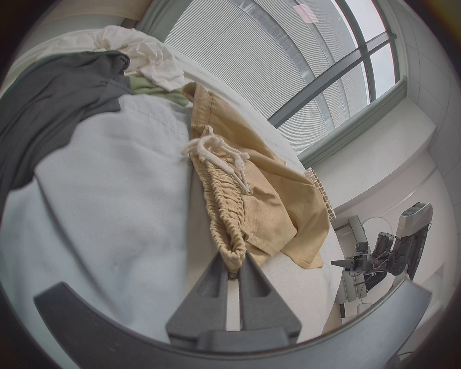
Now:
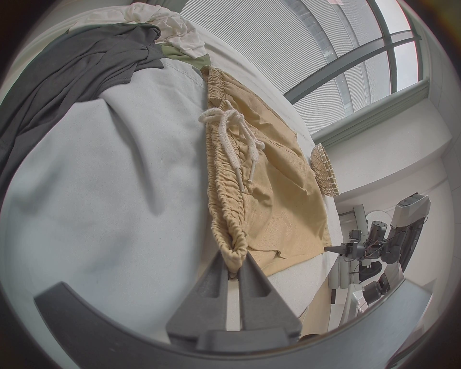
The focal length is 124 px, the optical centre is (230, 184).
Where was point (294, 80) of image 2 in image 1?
[276, 105]
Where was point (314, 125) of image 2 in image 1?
[299, 146]
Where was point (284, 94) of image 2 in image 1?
[268, 119]
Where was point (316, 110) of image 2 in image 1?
[300, 132]
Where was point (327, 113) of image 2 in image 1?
[310, 133]
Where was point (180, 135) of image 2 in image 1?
[139, 216]
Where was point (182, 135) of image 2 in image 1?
[141, 216]
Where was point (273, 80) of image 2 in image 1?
[256, 106]
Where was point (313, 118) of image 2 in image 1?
[297, 139]
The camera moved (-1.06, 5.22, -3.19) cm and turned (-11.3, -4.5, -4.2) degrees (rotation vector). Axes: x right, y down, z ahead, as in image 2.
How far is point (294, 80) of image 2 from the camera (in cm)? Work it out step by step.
Match in image 1: (276, 105)
Lens distortion: too large to triangulate
Estimated depth ≈ 98.8 cm
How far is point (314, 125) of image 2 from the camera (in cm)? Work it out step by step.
Match in image 1: (299, 146)
Lens distortion: too large to triangulate
Estimated depth ≈ 140.5 cm
